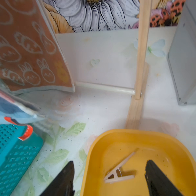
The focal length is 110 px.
Prompt: Figure out whether the red tag at pixel (x=25, y=133) lies left or right of the hand. Answer in a sentence.
Response: It's left for the red tag at pixel (x=25, y=133).

Prompt: Give the lateral move that would center the gripper on the orange towel at pixel (x=7, y=45). Tell me briefly.
Response: From here, 9.7 inches left.

Prompt: Fingertips: closer than 10 inches to the wooden clothespin at pixel (x=121, y=164)? Answer yes or no.
Response: yes

Prompt: Looking down the gripper's axis, how far ahead of the tips is the orange towel at pixel (x=7, y=45)? Tell me briefly.
Response: 8.8 inches.

Prompt: If the hand keeps moving straight where it points, how far until the fingertips are level with the red tag at pixel (x=25, y=133)? Tell me briefly.
Response: About 3.1 inches, forward only.

Prompt: My hand camera: how far up or down to the orange towel at pixel (x=7, y=45) from my aim? Answer in a sentence.
Response: I'd say 3.3 inches up.

